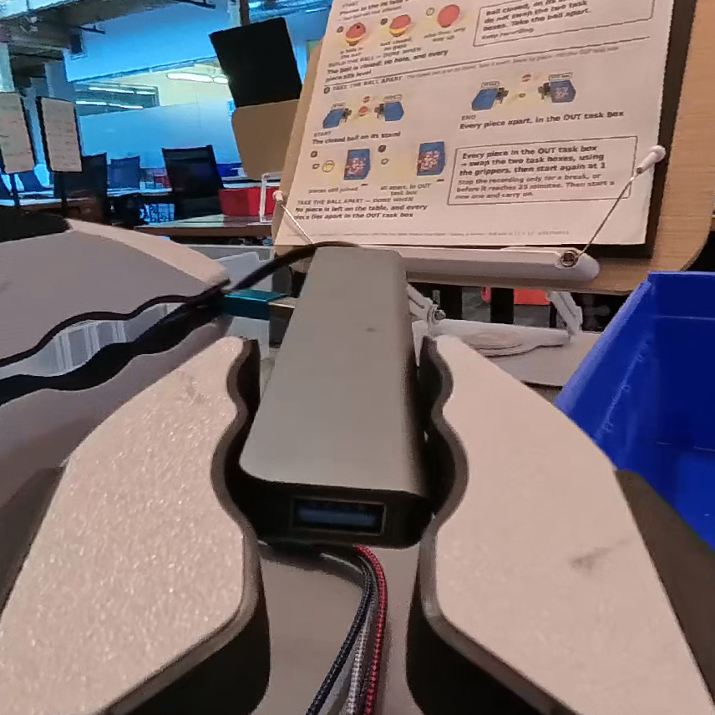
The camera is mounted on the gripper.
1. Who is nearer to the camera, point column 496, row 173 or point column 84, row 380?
Point column 84, row 380
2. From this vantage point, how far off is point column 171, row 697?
2.5in
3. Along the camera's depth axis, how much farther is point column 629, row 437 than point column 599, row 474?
8.0in
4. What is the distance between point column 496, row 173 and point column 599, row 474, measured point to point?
17.3in
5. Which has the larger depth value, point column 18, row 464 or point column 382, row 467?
Point column 18, row 464
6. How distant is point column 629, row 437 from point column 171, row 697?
10.5in
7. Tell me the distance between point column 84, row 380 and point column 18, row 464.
1.1in
